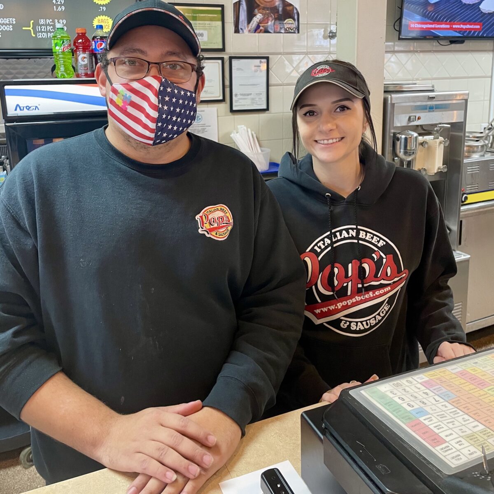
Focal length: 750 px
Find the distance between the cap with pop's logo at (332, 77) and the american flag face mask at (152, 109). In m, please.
0.46m.
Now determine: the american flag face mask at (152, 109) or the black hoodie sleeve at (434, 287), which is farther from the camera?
The black hoodie sleeve.
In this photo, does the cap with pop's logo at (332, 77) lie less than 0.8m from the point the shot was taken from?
No.
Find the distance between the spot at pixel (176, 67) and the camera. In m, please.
1.52m.
